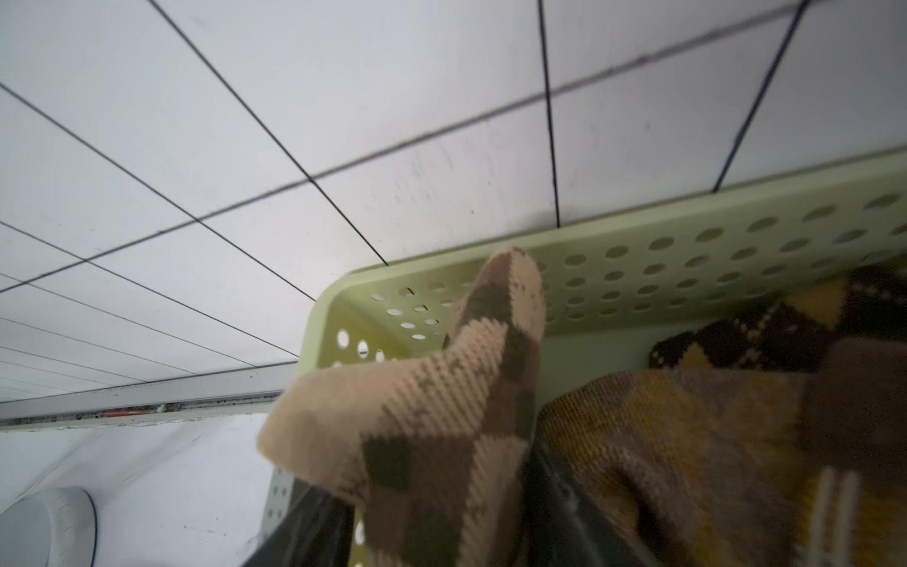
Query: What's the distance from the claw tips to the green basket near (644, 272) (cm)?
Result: 11.0cm
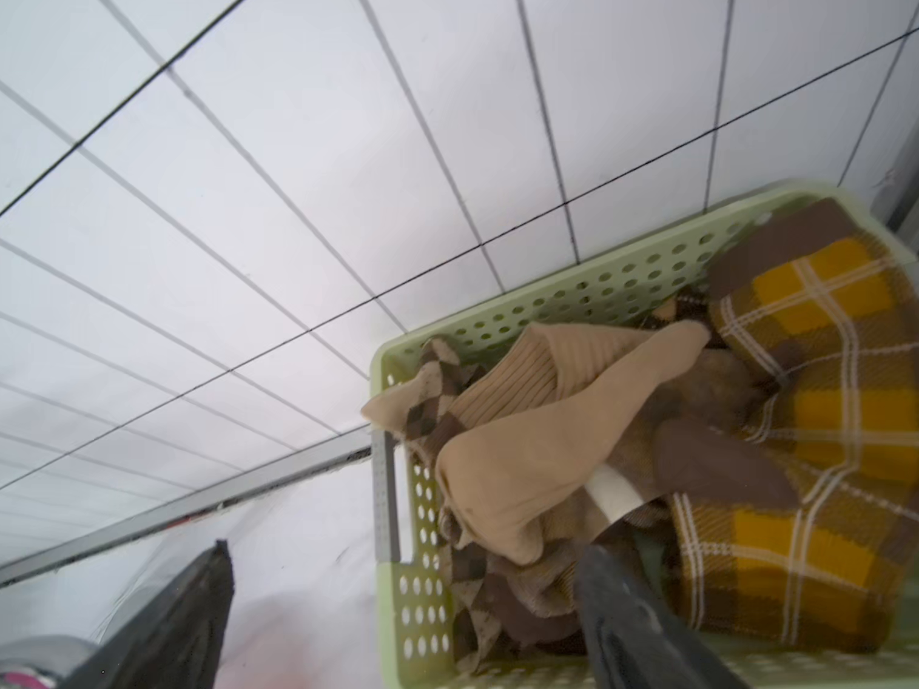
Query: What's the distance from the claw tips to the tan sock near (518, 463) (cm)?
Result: 14.1cm
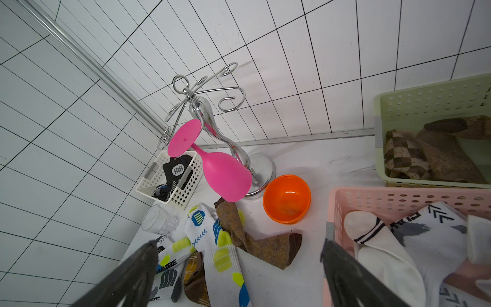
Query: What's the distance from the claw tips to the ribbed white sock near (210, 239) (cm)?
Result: 42.5cm
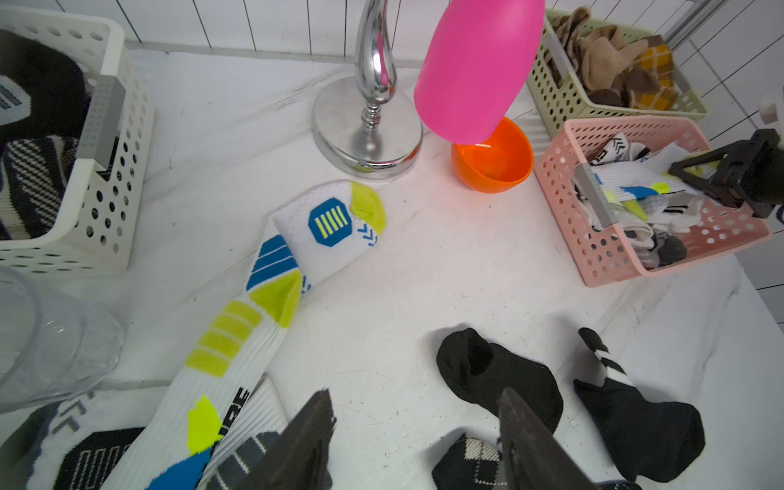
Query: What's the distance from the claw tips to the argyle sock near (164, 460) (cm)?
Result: 21.0cm
